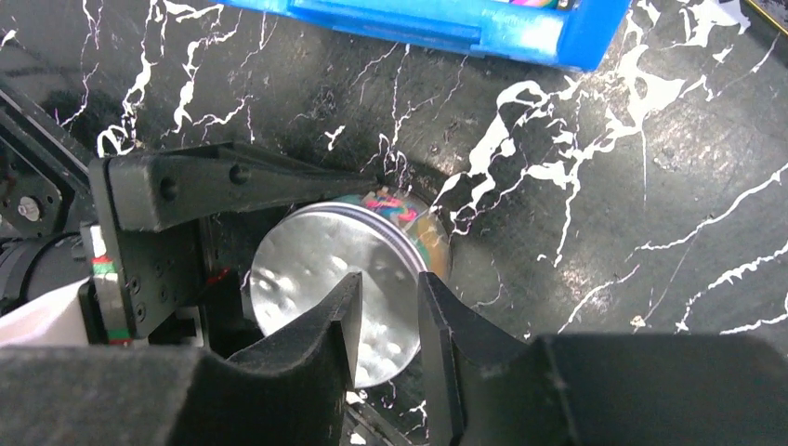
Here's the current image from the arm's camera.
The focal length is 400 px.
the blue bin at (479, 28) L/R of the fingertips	Right
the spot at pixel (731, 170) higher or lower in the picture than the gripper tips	Higher
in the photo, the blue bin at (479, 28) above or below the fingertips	Above
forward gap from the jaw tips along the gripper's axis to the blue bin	54 mm
